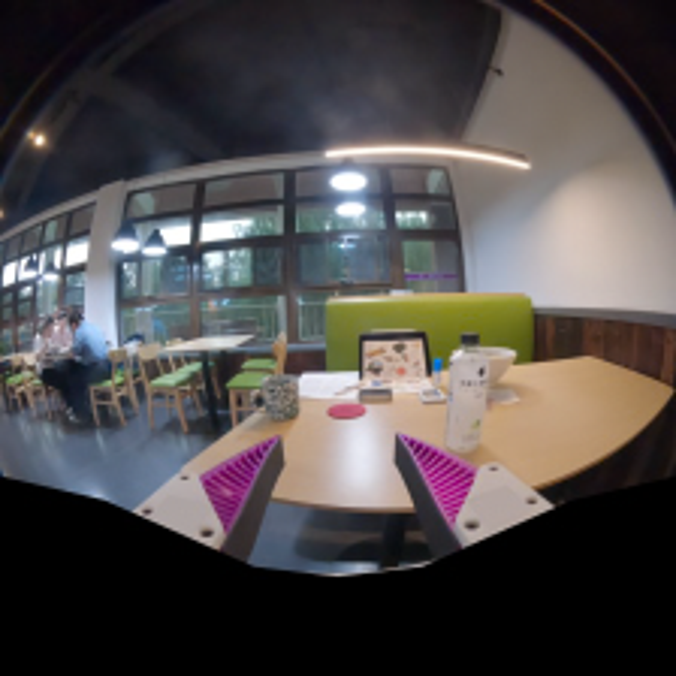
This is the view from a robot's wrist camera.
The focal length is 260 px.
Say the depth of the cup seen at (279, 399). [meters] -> 0.550 meters
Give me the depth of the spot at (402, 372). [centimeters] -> 86.8 centimeters
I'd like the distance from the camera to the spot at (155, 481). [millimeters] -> 1108 millimeters
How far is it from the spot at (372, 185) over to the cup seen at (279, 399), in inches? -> 128.3 inches
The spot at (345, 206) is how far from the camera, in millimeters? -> 2996 millimeters
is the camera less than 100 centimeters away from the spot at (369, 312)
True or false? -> false
